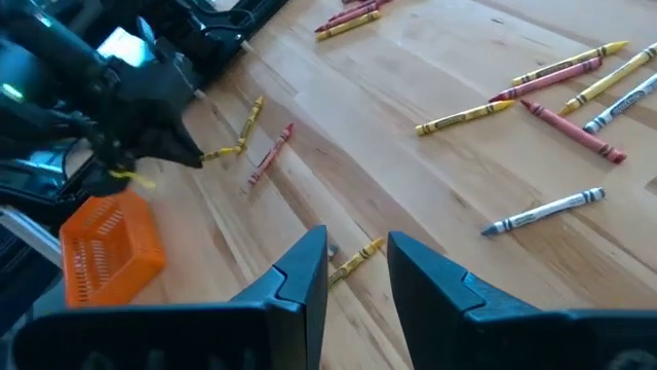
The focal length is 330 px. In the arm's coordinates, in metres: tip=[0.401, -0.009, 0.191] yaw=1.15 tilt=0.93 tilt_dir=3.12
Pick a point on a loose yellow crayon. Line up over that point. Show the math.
Loose yellow crayon: at (356, 258)
Where the gripper would land: (462, 307)
Error right in the image: about -0.087 m
Error up in the image: about 0.049 m
Image right, in the arm's axes = (cos(yaw), sin(yaw)) = (cos(1.15), sin(1.15)) = (0.408, 0.913)
Image up, in the arm's axes = (-sin(yaw), cos(yaw)) = (-0.913, 0.408)
Move = error right * image right + error up * image up = -0.087 * (0.408, 0.913) + 0.049 * (-0.913, 0.408) = (-0.080, -0.059) m
Goal = tip + move = (0.401, -0.009) + (-0.080, -0.059) = (0.321, -0.068) m
Distance to move = sqrt((-0.080)^2 + (-0.059)^2) = 0.099 m
Already lined up (within 0.02 m)? 0.099 >= 0.02, so no
